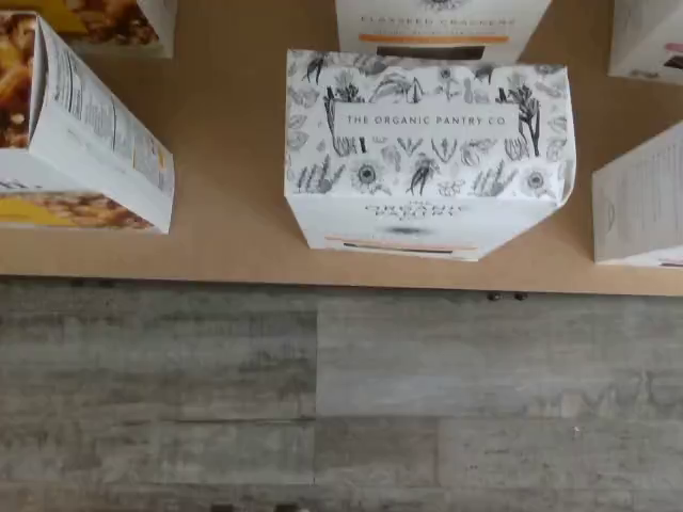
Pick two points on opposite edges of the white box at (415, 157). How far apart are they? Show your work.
Actual size: about 12.2 cm
Endpoints: (286, 149), (574, 167)
Size in pixels = sqrt((574 - 286)^2 + (167 - 149)^2) = 289 px
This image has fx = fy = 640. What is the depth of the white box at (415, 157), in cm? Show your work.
Depth = focal length * actual size / size in pixels = 640 * 12.2 / 289 = 27.0 cm
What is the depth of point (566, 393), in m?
0.51
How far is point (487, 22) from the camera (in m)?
0.38
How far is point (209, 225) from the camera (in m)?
0.46
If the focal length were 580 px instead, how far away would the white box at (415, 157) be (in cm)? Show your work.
Depth = focal length * actual size / size in pixels = 580 * 12.2 / 289 = 24.5 cm
